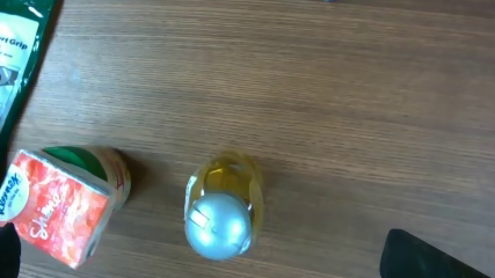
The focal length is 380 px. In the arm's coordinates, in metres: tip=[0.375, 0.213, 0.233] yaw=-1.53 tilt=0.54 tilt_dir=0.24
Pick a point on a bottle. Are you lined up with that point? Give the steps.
Bottle: at (223, 209)
Spot straight below the gripper: (221, 202)
Gap right in the picture ≈ 0.001 m
Gap up in the picture ≈ -0.003 m
Picture right, in the arm's axes = (cos(yaw), sin(yaw)) = (cos(-1.53), sin(-1.53)) = (0.041, -0.999)
Picture up, in the arm's axes = (-sin(yaw), cos(yaw)) = (0.999, 0.041)
Move = gap right × picture right + gap up × picture up = 0.001 × (0.041, -0.999) + (-0.003) × (0.999, 0.041) = (-0.003, -0.001) m
Goal = tip + move = (0.375, 0.213) + (-0.003, -0.001) = (0.372, 0.212) m
Length of the move = √((-0.003)² + (-0.001)²) = 0.003 m
Lined up (within 0.02 m)? 0.003 < 0.02, so yes
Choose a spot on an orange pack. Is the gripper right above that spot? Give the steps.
Orange pack: at (56, 202)
Spot straight below the gripper: (221, 202)
Gap right in the picture ≈ -0.111 m
Gap up in the picture ≈ -0.011 m
Picture right, in the arm's axes = (cos(yaw), sin(yaw)) = (cos(-1.53), sin(-1.53)) = (0.041, -0.999)
Picture up, in the arm's axes = (-sin(yaw), cos(yaw)) = (0.999, 0.041)
Move = gap right × picture right + gap up × picture up = -0.111 × (0.041, -0.999) + (-0.011) × (0.999, 0.041) = (-0.016, 0.110) m
Goal = tip + move = (0.375, 0.213) + (-0.016, 0.110) = (0.359, 0.323) m
Length of the move = √((-0.016)² + 0.110²) = 0.111 m
Lined up (within 0.02 m)? 0.111 ≥ 0.02, so no
